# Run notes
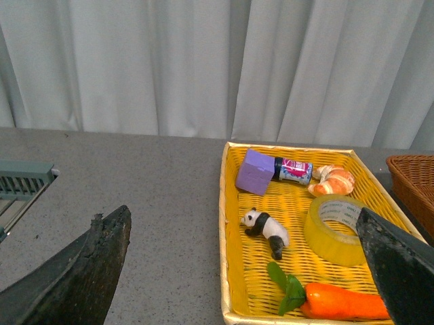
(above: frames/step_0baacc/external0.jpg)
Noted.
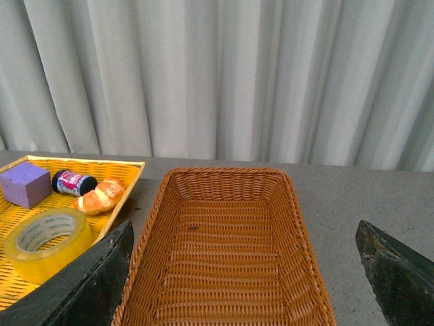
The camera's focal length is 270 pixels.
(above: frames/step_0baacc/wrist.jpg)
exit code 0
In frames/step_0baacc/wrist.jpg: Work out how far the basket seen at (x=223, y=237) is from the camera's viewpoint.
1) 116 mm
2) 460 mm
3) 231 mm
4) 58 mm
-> 2
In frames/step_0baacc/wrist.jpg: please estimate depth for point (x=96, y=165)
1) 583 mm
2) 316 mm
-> 1
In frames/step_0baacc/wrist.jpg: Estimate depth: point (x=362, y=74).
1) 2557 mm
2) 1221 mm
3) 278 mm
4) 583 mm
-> 4
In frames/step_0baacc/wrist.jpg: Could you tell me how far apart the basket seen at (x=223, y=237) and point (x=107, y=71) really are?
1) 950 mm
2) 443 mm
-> 2
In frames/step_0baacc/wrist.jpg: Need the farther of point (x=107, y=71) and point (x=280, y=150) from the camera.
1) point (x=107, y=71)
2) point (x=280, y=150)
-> 2
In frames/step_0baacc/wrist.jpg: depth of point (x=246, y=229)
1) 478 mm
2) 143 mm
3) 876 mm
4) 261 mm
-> 1
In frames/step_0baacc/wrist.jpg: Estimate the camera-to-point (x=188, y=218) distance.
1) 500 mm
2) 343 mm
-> 1
